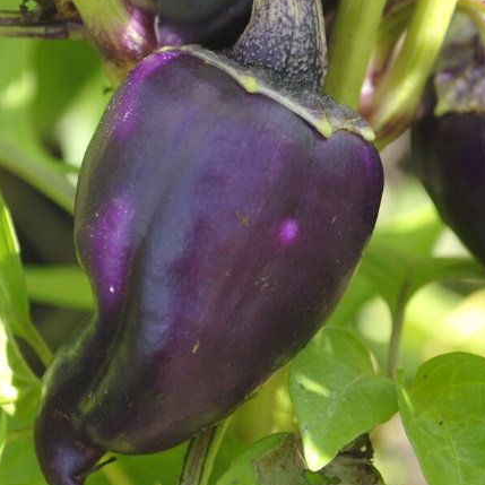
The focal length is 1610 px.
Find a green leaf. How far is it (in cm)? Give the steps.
Position in the image: (337, 393)
Endpoints: (325, 465), (344, 329)
Span in pixels = sqrt((344 - 325)^2 + (465 - 329)^2) = 137 px
True span ≈ 2.0 cm
Depth = focal length * true span / span in pixels = 1610 * 2.0 / 137 = 23.5 cm
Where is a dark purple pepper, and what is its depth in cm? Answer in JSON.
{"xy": [207, 230], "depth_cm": 22.4}
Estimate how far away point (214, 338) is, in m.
0.226
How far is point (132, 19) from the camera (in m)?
0.250
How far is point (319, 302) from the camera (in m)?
0.233
